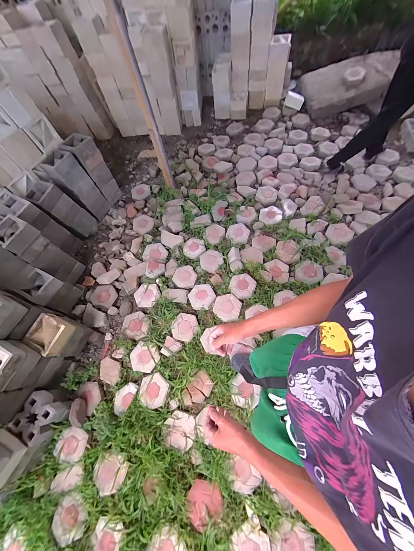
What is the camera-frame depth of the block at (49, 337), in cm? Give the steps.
Opposite edges: (67, 321), (42, 356)
True size across the line of sight ≈ 27.4 cm
Size in pixels = √((67 − 42)² + (356 − 321)²) = 43 px
Focal length ≈ 200 px
Depth = focal length × true size / size in pixels = 200 × 27.4 / 43 = 127.4 cm
